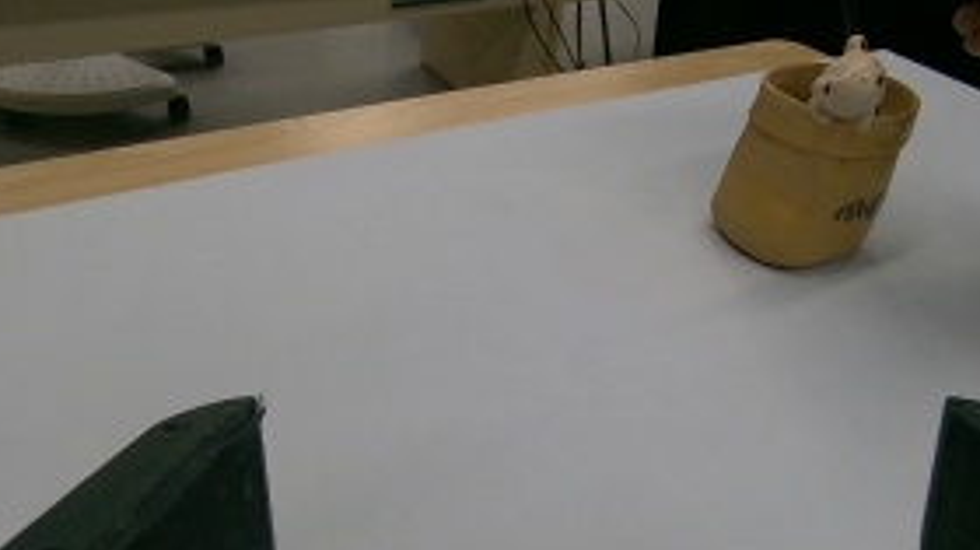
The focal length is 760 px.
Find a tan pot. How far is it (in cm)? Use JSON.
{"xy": [803, 187], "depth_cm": 34.9}
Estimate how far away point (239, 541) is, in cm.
8.5
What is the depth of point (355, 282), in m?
0.34
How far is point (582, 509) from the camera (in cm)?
25.6
